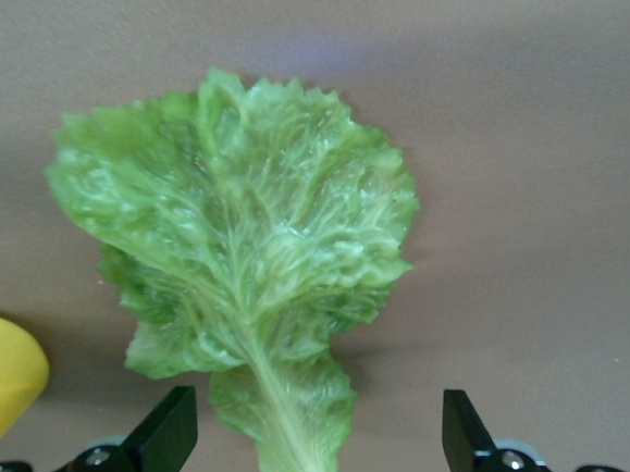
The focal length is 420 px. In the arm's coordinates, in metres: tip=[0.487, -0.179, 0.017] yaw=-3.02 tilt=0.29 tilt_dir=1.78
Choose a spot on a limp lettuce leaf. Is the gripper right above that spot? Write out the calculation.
Limp lettuce leaf: at (245, 271)
Going straight down, the gripper lands at: (323, 390)
Offset right in the image ≈ -0.023 m
Offset up in the image ≈ 0.057 m
Image right, in the arm's axes = (cos(yaw), sin(yaw)) = (cos(-3.02), sin(-3.02)) = (-0.993, -0.121)
Image up, in the arm's axes = (-sin(yaw), cos(yaw)) = (0.121, -0.993)
Move = offset right × image right + offset up × image up = -0.023 × (-0.993, -0.121) + 0.057 × (0.121, -0.993) = (0.030, -0.054) m
Goal = tip + move = (0.487, -0.179) + (0.030, -0.054) = (0.517, -0.233) m
Distance to move = √(0.030² + (-0.054)²) = 0.062 m
Lined up (within 0.02 m)? 0.062 ≥ 0.02, so no
